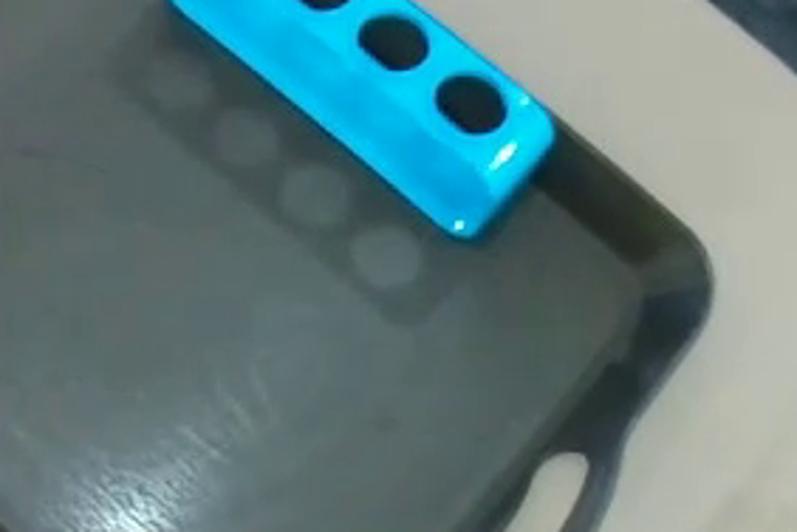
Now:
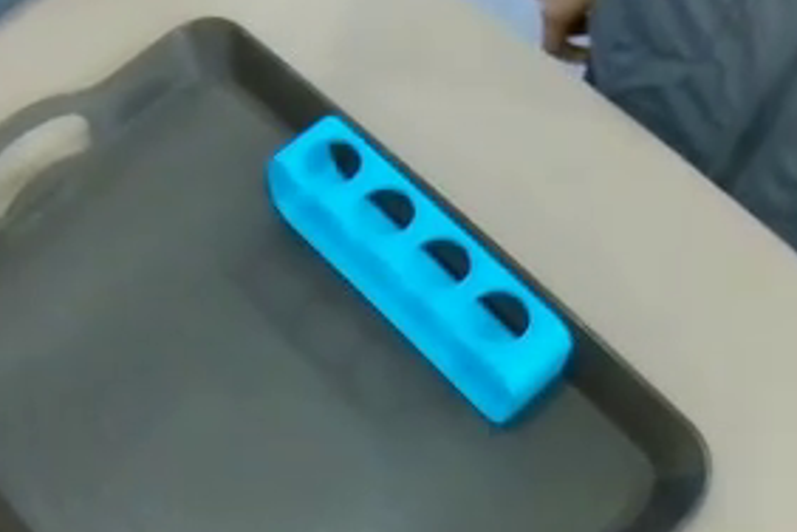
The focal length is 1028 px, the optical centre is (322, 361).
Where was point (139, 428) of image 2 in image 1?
[19, 273]
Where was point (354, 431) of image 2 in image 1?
[287, 256]
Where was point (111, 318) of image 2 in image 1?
out of view
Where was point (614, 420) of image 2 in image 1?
[592, 228]
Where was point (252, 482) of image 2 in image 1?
[168, 328]
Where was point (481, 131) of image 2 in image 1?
out of view
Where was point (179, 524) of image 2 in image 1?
[80, 389]
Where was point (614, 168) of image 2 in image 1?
out of view
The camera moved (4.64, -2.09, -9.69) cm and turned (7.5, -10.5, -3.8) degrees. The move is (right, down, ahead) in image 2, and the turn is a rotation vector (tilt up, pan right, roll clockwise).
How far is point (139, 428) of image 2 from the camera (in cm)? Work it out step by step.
Same point in image 1: (19, 273)
Lens distortion: too large to triangulate
Depth by eye ~ 51.4 cm
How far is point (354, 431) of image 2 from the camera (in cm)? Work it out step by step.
Same point in image 1: (287, 256)
Lens distortion: small
With the camera's turn undone = (287, 256) rotated by (-7.5, 10.5, 3.8) degrees = (479, 395)
Disparity in x = 479 - 354 = 125 px
Pixels from centre = 479 - 322 = 157 px
Depth = (focal length * move right - pixels from centre * move ahead) / disparity = (1028 * 4.64 - 157 * (-9.69)) / 125 = (4769.92 - (-1521.33)) / 125 = 6291.25 / 125 = 50.3 cm
